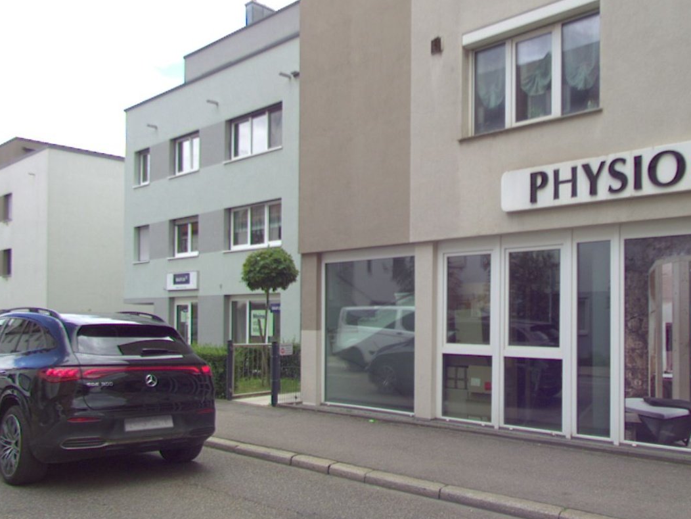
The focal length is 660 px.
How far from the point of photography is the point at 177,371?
581 centimetres

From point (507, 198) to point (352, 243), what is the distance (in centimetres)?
295

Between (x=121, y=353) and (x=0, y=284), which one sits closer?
(x=121, y=353)

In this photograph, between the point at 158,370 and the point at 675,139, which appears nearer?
the point at 158,370

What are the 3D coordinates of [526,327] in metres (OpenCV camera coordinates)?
(2.53, 0.91, 8.90)

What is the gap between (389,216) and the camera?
9.90m

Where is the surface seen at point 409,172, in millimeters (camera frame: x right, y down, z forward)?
(956, -1225, 9628)

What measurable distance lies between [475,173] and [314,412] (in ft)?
14.1

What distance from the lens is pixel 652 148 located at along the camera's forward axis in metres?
6.96

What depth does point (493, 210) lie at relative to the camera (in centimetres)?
854

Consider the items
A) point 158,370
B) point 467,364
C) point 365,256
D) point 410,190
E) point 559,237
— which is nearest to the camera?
point 158,370

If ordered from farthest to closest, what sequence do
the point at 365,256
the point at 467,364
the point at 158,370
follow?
the point at 365,256
the point at 467,364
the point at 158,370

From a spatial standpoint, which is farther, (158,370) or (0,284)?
(0,284)

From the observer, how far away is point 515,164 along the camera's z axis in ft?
27.3

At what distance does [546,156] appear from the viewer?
8.03m

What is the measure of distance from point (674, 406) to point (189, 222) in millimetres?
18697

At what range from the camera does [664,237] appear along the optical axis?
23.2 feet

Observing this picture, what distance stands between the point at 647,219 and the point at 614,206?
1.30 ft

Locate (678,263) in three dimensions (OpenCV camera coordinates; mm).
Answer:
(3675, 34, 6941)

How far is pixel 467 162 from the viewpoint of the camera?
8.90 m

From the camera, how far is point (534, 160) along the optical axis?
813cm

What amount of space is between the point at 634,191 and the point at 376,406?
249 inches

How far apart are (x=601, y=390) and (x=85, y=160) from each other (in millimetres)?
30496
